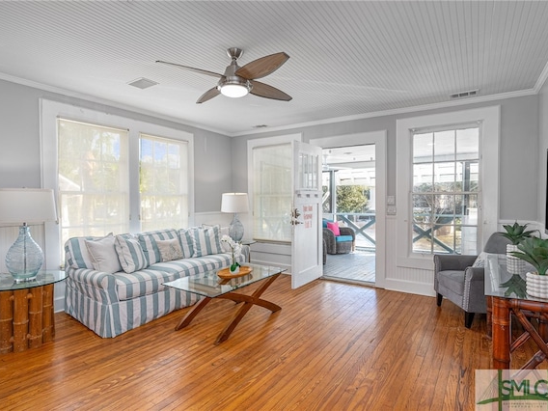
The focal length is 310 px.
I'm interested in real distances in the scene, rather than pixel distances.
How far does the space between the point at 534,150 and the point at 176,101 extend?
164 inches

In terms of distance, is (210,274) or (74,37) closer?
(74,37)

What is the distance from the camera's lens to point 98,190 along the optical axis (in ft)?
12.4

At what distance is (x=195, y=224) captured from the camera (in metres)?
5.03

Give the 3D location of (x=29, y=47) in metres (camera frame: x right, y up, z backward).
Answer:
(-1.95, 1.26, -2.45)

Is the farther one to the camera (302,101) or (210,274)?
(302,101)

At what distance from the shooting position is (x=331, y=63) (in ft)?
9.30

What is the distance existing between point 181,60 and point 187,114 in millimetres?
1741

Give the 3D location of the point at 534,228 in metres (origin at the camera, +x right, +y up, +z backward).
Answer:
(2.82, -0.25, -3.48)

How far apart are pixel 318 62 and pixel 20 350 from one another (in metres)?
3.53

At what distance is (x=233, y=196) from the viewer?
16.2ft

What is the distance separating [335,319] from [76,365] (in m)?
2.34

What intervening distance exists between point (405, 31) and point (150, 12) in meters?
1.78

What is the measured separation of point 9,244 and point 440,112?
16.7ft

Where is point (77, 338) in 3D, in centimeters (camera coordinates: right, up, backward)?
(-178, -120, -279)

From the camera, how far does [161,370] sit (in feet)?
7.51

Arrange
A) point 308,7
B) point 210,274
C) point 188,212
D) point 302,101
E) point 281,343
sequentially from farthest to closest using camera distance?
point 188,212, point 302,101, point 210,274, point 281,343, point 308,7

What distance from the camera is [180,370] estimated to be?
2292 mm

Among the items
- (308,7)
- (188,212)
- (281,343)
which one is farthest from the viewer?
(188,212)

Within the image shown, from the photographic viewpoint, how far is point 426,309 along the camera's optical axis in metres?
3.61

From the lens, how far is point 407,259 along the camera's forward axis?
168 inches

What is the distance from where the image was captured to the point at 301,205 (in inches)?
176
